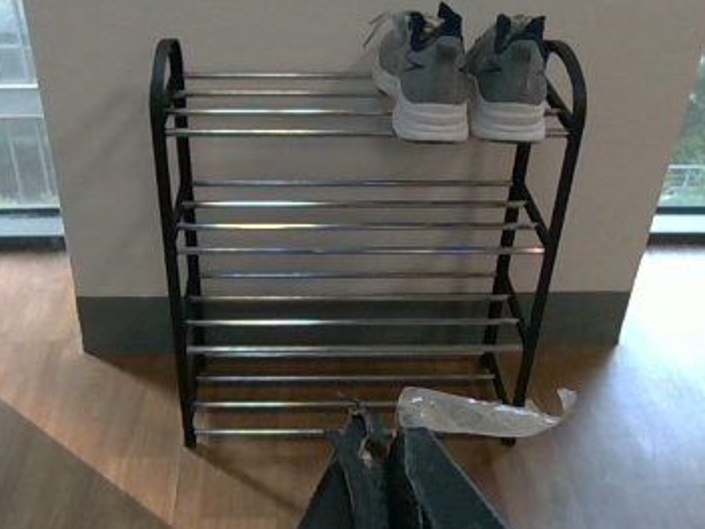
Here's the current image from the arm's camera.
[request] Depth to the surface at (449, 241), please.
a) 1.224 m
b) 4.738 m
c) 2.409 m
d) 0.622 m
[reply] a
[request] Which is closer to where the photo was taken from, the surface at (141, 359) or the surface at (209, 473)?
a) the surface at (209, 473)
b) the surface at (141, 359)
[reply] a
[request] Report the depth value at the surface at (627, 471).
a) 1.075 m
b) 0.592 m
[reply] a
